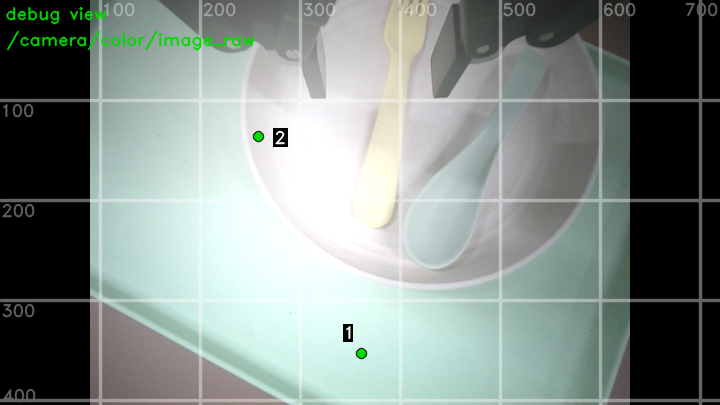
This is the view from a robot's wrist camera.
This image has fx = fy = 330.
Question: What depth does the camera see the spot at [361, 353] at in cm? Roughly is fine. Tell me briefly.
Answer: About 18 centimeters from the camera.

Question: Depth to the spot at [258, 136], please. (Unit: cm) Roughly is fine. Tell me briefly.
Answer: 18 centimeters.

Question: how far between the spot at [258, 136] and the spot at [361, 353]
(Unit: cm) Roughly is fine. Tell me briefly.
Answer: Around 13 centimeters, point to point.

